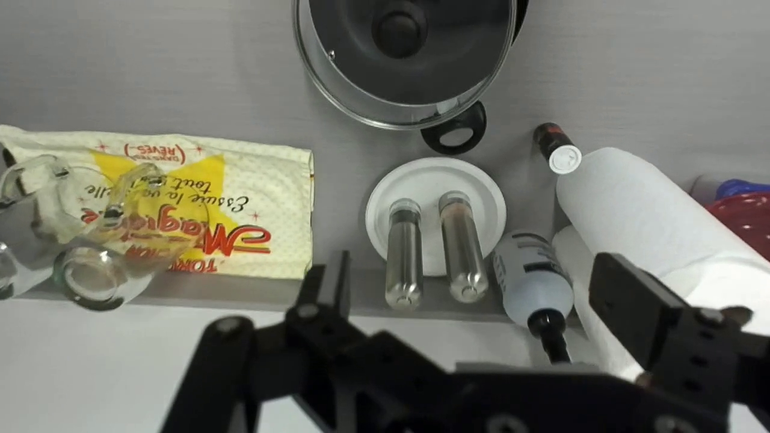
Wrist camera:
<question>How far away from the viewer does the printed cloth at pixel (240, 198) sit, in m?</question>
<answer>0.739 metres.</answer>
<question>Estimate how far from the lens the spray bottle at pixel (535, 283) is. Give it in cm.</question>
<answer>63.5 centimetres.</answer>
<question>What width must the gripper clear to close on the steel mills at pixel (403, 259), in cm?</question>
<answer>5.0 centimetres.</answer>
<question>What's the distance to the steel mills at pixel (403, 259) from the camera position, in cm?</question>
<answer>60.7 centimetres.</answer>
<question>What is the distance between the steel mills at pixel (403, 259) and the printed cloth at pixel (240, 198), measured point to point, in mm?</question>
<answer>311 millimetres.</answer>
